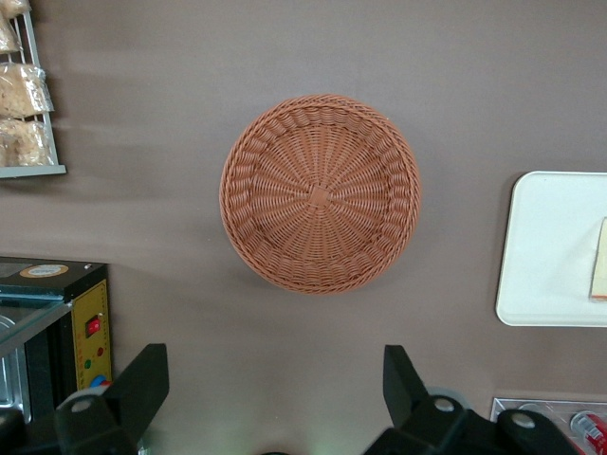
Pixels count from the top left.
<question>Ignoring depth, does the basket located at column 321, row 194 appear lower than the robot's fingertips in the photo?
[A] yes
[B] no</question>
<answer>[B]</answer>
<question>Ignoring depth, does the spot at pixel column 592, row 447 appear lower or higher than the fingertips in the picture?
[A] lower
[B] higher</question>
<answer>[A]</answer>
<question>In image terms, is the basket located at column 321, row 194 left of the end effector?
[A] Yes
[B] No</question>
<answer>[B]</answer>
